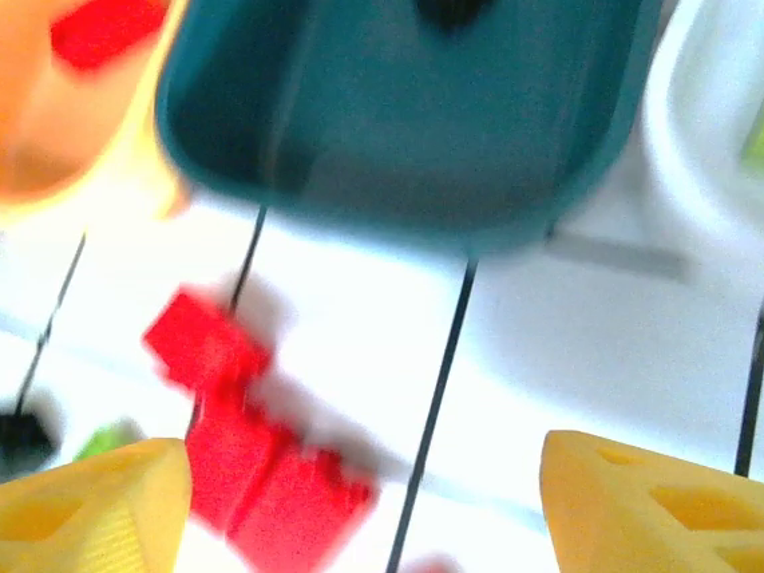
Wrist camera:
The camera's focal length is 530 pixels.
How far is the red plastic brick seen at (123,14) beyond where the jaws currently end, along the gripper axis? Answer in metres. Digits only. 0.244
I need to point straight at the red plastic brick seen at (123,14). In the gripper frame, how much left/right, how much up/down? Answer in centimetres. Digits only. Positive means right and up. (-12.4, 6.9)
